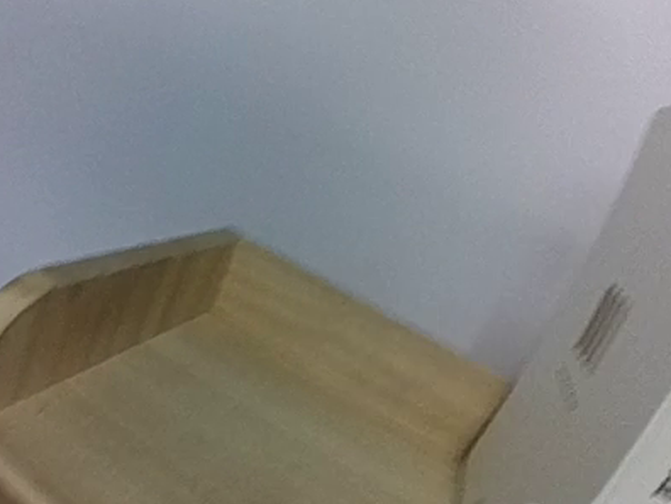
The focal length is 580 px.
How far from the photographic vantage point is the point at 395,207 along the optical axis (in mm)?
501

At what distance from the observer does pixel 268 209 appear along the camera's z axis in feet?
1.75

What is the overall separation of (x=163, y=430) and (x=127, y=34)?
465mm

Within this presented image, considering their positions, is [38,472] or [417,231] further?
[417,231]

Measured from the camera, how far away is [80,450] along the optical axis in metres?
0.20

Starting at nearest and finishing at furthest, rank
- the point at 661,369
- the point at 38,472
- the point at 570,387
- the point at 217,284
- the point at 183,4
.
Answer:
the point at 661,369 → the point at 38,472 → the point at 570,387 → the point at 217,284 → the point at 183,4

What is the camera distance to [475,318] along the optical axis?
0.49 metres

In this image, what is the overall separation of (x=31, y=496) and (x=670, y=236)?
24.0cm

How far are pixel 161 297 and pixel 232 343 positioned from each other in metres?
0.06

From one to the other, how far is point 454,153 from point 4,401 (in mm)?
394

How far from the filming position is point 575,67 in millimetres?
446

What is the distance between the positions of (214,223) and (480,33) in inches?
11.84

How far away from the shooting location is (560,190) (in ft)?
1.51

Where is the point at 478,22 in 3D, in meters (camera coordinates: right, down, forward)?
(0.124, -0.194, 0.463)

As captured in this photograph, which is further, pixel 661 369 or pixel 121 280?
pixel 121 280

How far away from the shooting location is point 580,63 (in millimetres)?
444

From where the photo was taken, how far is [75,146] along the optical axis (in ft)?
1.92

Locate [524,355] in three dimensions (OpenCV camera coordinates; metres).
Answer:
(0.164, 0.089, 0.483)

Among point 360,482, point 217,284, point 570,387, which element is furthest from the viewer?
point 217,284

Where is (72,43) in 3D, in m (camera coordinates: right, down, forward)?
(-0.289, -0.233, 0.573)

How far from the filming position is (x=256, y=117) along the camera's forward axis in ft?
1.73

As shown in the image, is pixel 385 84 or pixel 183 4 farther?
pixel 183 4

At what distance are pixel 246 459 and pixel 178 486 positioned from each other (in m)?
0.04
